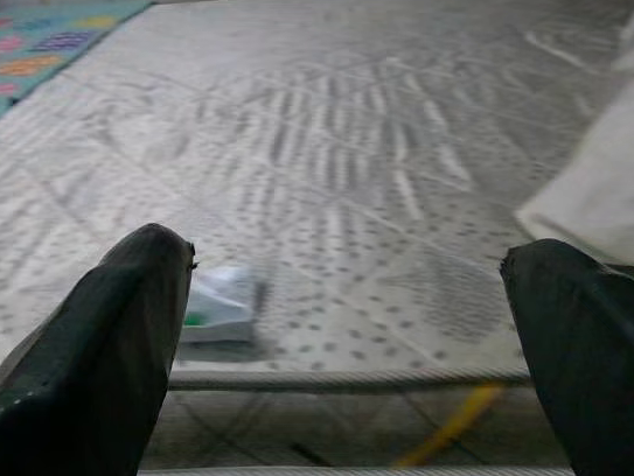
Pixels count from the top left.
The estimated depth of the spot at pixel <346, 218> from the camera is 45.0 centimeters.
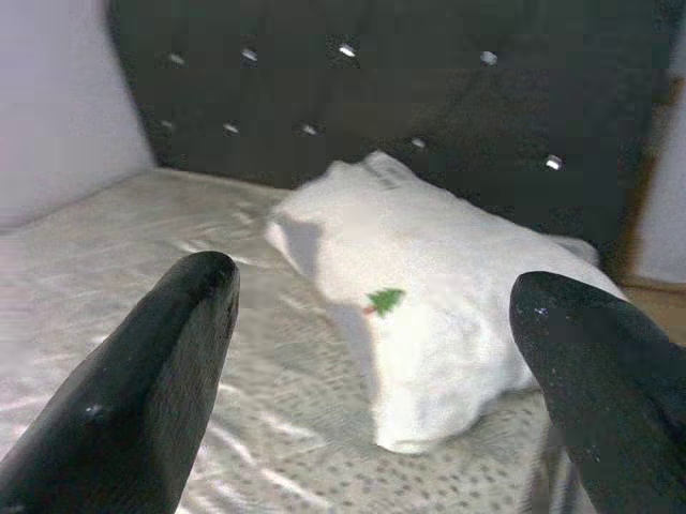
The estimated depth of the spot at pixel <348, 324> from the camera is 60.3 centimeters.
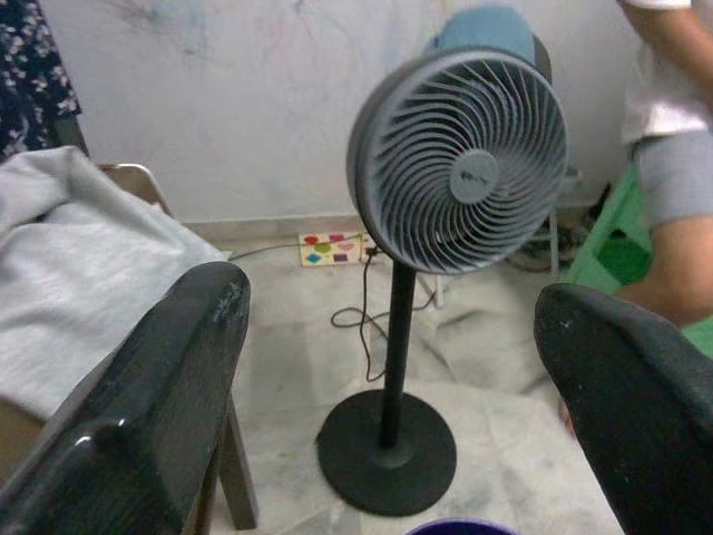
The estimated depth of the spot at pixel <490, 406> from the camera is 106.2 centimeters.
